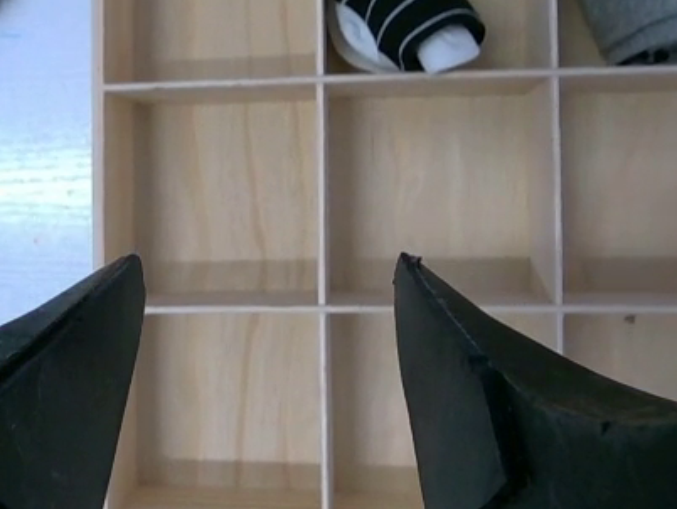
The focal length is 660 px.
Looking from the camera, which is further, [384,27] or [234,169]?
[234,169]

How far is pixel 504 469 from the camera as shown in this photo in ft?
0.245

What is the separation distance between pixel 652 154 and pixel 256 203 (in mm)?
209

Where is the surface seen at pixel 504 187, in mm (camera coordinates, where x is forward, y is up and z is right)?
(354, 36, 87)

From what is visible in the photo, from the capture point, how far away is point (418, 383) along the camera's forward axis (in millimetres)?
122

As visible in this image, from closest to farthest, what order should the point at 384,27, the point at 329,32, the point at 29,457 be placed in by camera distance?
the point at 29,457 → the point at 384,27 → the point at 329,32

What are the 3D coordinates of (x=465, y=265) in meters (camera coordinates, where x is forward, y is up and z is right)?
(0.358, -0.005, 0.067)

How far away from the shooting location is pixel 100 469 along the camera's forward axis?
11.8 cm

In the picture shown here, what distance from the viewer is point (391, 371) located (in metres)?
0.364

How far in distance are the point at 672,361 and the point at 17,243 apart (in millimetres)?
362

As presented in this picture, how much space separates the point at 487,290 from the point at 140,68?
0.735 ft

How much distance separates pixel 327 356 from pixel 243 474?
100 millimetres

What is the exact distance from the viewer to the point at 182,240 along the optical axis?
1.188 ft

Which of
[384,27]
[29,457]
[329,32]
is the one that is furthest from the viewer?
[329,32]

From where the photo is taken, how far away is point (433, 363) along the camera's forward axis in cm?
11.0

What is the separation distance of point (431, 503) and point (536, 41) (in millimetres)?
274

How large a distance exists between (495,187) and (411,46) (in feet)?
0.317

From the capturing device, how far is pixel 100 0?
31.2cm

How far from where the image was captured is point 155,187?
0.360 metres

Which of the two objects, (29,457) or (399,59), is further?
(399,59)

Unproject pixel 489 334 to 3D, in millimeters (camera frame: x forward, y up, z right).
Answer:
(101, -12, 22)

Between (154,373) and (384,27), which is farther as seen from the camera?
(154,373)

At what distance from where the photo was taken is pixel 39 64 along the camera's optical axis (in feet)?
1.181
